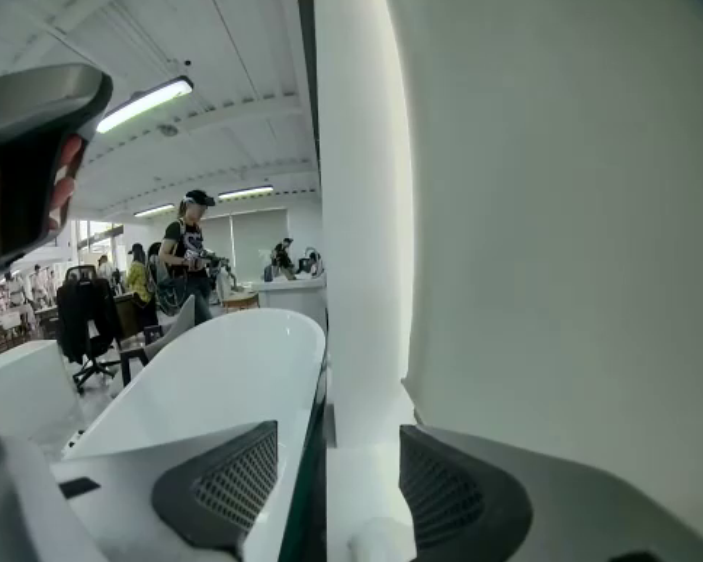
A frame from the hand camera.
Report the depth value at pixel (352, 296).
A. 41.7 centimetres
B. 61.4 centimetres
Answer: A. 41.7 centimetres
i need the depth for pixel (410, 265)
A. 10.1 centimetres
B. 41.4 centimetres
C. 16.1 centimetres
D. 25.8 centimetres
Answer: B. 41.4 centimetres
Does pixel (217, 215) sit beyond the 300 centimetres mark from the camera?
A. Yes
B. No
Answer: A. Yes
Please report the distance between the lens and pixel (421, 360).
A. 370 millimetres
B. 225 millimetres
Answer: A. 370 millimetres
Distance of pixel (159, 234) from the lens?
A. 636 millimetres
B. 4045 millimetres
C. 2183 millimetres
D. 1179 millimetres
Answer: B. 4045 millimetres
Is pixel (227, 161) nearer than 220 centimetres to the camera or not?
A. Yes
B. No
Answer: B. No
